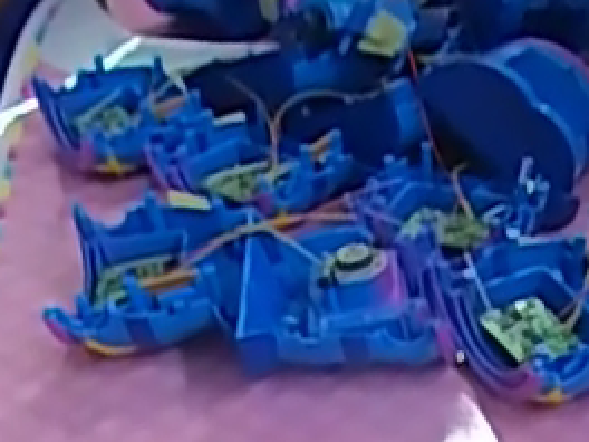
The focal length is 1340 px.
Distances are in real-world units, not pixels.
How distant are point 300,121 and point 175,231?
0.398 ft

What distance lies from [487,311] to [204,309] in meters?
0.116

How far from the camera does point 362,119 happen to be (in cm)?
67.4

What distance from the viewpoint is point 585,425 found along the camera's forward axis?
516mm

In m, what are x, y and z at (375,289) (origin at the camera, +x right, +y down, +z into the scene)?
(0.033, 0.028, 0.546)

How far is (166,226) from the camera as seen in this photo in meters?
0.602

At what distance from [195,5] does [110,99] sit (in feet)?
0.650

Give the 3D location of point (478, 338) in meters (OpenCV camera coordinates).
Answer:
(0.076, 0.049, 0.551)

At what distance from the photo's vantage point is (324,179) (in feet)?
2.147

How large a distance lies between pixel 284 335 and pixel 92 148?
0.714ft

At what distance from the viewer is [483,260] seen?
559mm

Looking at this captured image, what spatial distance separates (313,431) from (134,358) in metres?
0.089

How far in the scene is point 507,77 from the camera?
2.168 feet

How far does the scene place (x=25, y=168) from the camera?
0.722 m

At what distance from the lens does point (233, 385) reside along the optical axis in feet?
1.802

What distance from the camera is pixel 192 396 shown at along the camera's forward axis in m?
0.551

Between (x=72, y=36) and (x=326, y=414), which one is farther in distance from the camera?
(x=72, y=36)

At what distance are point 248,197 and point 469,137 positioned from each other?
0.114 metres

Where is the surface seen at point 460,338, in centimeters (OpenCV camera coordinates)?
(6.8, 4.8, 54.5)
